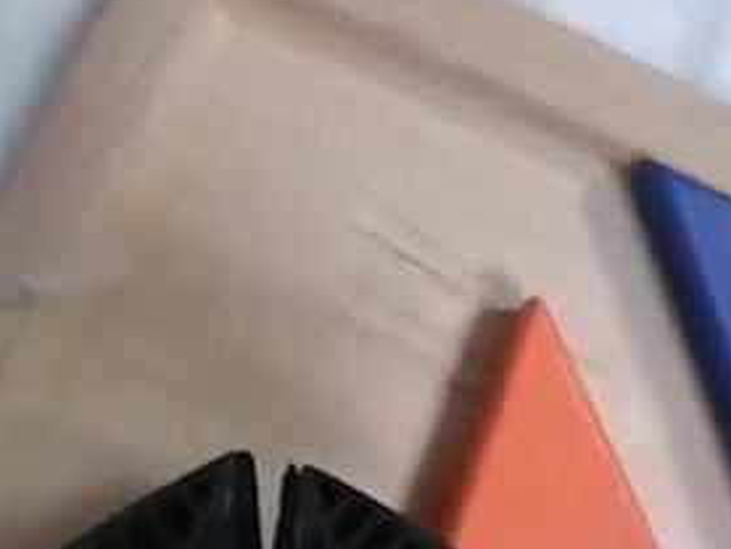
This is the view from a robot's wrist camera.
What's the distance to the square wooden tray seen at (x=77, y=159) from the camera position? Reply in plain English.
It's 13.4 cm away.
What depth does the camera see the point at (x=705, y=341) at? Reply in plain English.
I'd estimate 13.3 cm.
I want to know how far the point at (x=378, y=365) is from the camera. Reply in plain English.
13.3 cm, roughly.
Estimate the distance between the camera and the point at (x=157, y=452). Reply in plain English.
Approximately 13.0 cm.
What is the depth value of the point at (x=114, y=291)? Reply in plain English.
The point at (x=114, y=291) sits about 13.2 cm away.
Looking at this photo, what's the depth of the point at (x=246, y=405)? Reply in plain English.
Approximately 13.2 cm.
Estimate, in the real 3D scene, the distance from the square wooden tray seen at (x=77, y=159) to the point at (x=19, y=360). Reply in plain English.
Roughly 2.4 cm in a straight line.
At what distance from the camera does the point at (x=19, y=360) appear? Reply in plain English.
It's 13.1 cm away.
